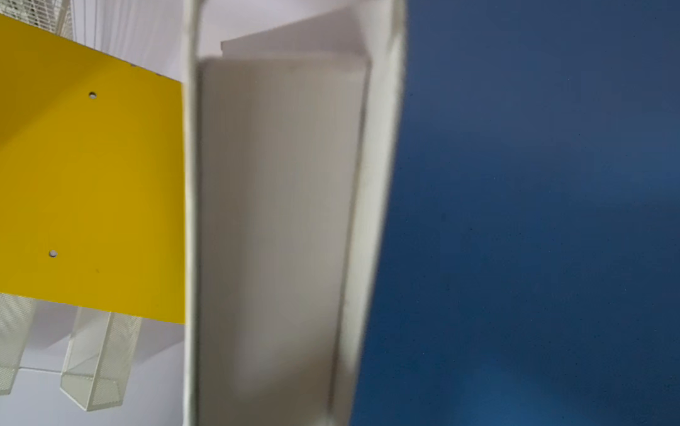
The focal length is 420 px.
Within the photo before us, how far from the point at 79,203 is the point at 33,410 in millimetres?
581

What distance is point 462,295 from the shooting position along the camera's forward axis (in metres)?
0.14

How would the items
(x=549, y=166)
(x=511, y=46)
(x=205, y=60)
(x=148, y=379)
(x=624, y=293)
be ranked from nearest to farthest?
(x=205, y=60) < (x=624, y=293) < (x=549, y=166) < (x=511, y=46) < (x=148, y=379)

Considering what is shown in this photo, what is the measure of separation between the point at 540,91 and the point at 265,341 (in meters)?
0.11

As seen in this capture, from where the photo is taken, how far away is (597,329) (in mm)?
110

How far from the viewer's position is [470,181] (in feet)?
0.49

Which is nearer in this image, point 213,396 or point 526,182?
point 213,396

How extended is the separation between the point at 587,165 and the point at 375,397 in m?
0.10

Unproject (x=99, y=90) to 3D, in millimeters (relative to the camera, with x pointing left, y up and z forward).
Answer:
(200, 96, 321)

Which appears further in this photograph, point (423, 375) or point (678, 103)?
point (423, 375)

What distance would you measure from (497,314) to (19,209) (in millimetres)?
336

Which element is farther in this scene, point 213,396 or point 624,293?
point 624,293

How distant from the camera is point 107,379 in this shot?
595mm

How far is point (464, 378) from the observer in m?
0.13

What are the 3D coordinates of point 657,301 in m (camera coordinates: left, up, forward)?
(-0.063, -0.017, 0.102)

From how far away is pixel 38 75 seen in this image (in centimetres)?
29.6

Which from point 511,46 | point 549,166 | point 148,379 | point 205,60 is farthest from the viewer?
point 148,379

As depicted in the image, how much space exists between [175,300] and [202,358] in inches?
12.90

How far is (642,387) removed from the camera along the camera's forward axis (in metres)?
0.10

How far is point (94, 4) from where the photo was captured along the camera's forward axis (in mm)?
447

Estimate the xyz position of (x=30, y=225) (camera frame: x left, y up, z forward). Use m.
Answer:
(0.245, -0.009, 0.294)

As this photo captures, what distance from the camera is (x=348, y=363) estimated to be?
0.227 feet
